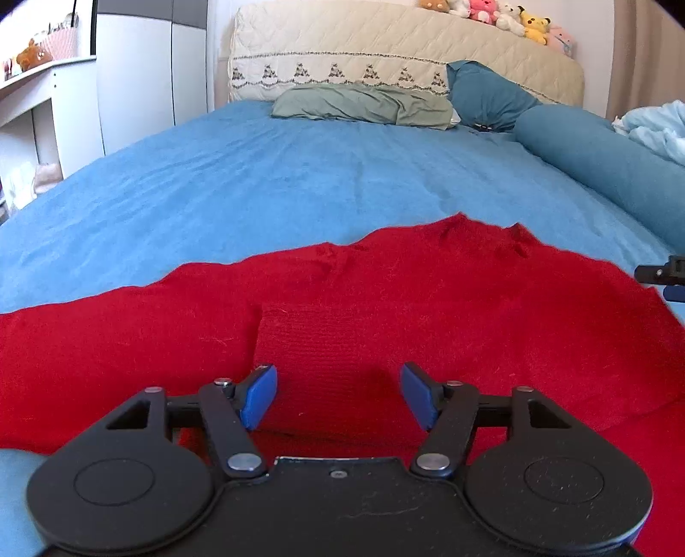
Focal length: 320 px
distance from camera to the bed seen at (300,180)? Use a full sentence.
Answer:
The bed seen at (300,180) appears at a camera distance of 15.3 inches.
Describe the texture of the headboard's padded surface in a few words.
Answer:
Quilted, with stitched lines
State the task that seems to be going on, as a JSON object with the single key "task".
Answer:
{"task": "handling or folding a cloth item on a bed"}
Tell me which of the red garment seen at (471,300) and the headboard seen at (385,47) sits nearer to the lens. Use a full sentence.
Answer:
Comparing how far the red garment seen at (471,300) and the headboard seen at (385,47) are from the camera, the nearer is the red garment.
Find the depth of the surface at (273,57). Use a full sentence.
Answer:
The distance from the camera to the surface at (273,57) is 44.2 inches.
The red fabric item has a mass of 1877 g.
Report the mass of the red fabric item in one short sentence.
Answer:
The red fabric item has a mass of 1877 g.
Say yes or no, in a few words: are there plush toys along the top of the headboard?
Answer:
Yes, several plush toys
